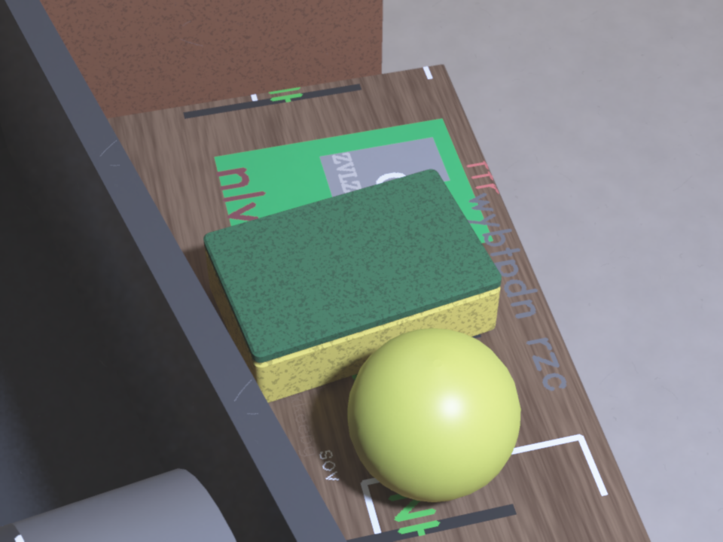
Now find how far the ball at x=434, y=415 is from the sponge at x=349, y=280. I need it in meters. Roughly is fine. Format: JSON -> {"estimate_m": 0.09}
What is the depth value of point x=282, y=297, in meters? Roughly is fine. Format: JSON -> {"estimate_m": 0.54}
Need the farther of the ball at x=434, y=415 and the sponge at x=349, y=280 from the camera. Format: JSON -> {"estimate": "sponge"}
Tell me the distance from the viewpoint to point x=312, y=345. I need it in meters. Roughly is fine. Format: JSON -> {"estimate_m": 0.53}
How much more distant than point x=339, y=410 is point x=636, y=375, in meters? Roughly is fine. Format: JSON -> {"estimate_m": 1.03}
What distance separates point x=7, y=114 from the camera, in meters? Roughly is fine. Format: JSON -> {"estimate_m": 0.58}
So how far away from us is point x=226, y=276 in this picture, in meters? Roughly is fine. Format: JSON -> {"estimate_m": 0.55}
